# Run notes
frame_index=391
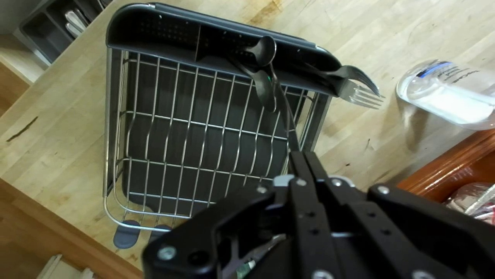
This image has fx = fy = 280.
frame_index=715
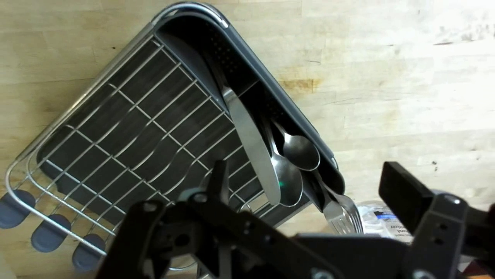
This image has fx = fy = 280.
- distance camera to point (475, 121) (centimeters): 52.5
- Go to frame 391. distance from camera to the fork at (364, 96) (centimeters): 36.7
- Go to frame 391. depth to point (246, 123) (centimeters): 50.6
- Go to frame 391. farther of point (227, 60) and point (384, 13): point (384, 13)
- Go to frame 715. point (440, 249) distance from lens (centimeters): 8.0
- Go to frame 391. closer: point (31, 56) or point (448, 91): point (448, 91)
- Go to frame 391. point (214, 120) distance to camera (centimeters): 49.8
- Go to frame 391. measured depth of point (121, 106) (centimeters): 45.5
